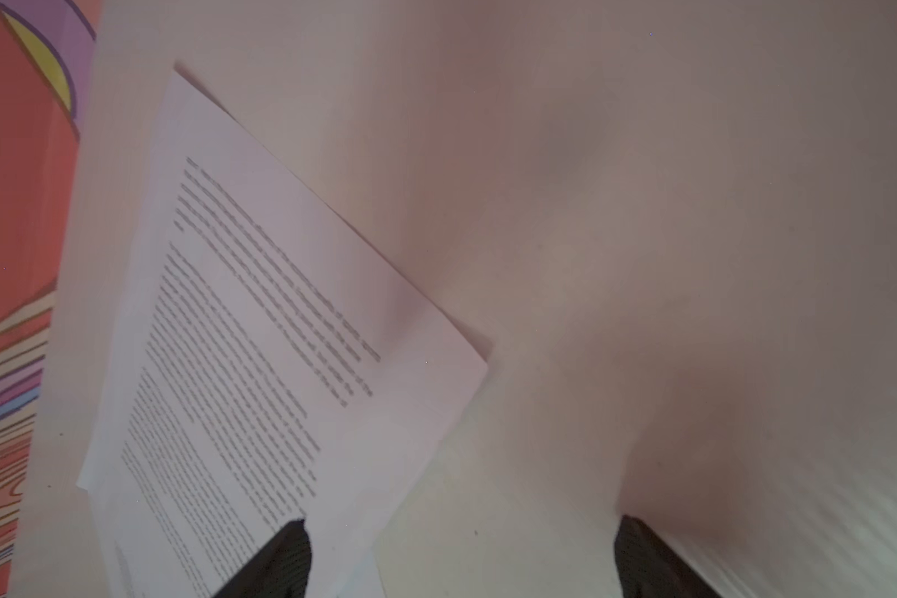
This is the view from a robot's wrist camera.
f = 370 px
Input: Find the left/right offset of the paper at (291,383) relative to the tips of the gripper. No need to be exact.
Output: left by 0.07 m
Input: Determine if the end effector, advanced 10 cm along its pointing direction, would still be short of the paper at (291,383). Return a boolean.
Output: false
